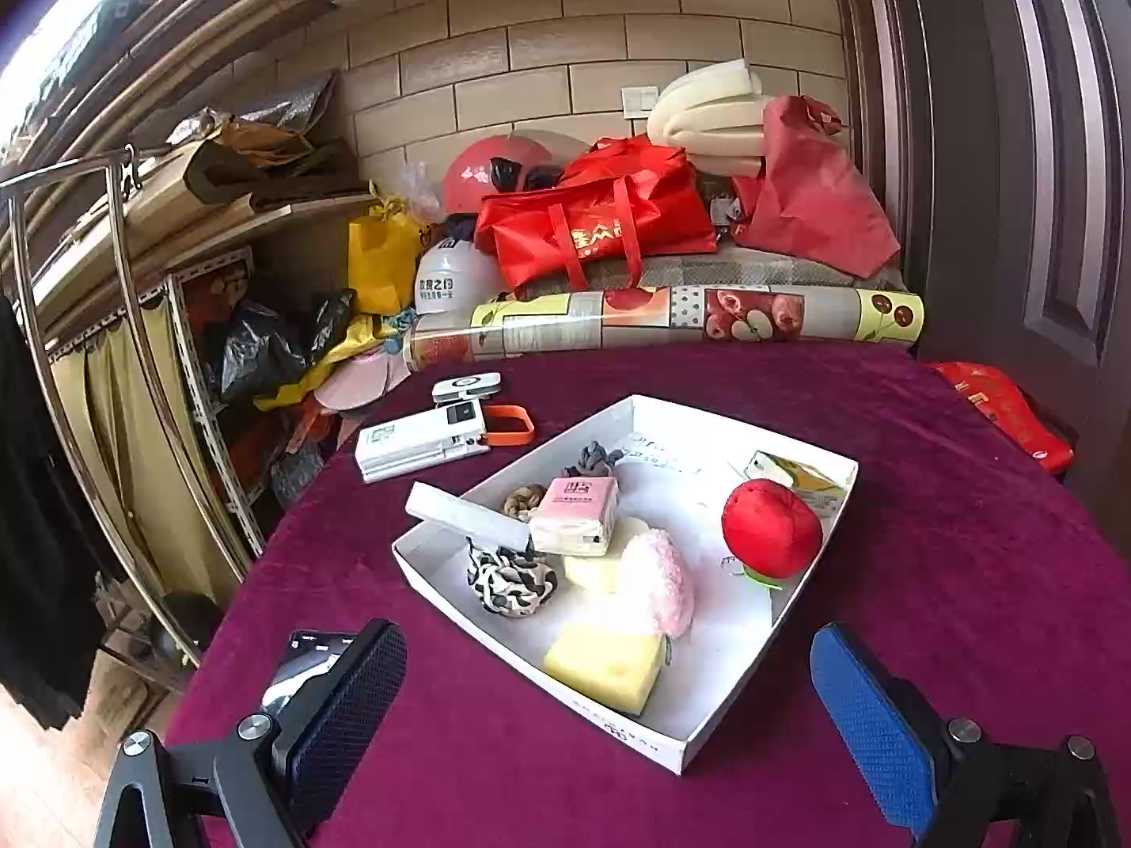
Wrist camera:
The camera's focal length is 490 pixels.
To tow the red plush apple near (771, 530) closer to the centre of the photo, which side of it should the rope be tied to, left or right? left
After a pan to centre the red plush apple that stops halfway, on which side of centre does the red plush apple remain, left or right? right
